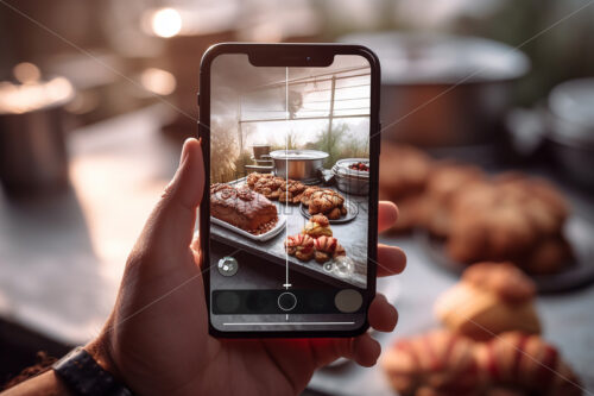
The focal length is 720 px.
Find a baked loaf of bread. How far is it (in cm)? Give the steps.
Location: (510, 224)
Edge pixels: (452, 217), (561, 230)
Size in the image = √((561 − 452)² + (230 − 217)²) = 110 px
Physical size ≈ 13.7 cm
Depth = focal length × physical size / size in the image = 720 × 13.7 / 110 = 89.7 cm
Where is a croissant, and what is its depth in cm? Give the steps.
Location: (526, 365)
Edge pixels: (476, 349), (580, 385)
Size in the image = √((580 − 476)² + (385 − 349)²) = 110 px
Physical size ≈ 10.6 cm
Depth = focal length × physical size / size in the image = 720 × 10.6 / 110 = 69.4 cm
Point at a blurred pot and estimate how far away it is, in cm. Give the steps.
Location: (444, 87)
Edge pixels: (340, 39), (511, 94)
Size in the image = √((511 − 340)² + (94 − 39)²) = 180 px
Physical size ≈ 27.8 cm
Depth = focal length × physical size / size in the image = 720 × 27.8 / 180 = 111.2 cm
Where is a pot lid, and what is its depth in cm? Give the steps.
Location: (441, 58)
Edge pixels: (339, 39), (529, 66)
Size in the image = √((529 − 339)² + (66 − 39)²) = 192 px
Physical size ≈ 31.0 cm
Depth = focal length × physical size / size in the image = 720 × 31.0 / 192 = 116.2 cm
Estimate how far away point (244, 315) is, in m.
0.622
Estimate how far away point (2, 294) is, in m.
0.884
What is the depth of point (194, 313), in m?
0.612
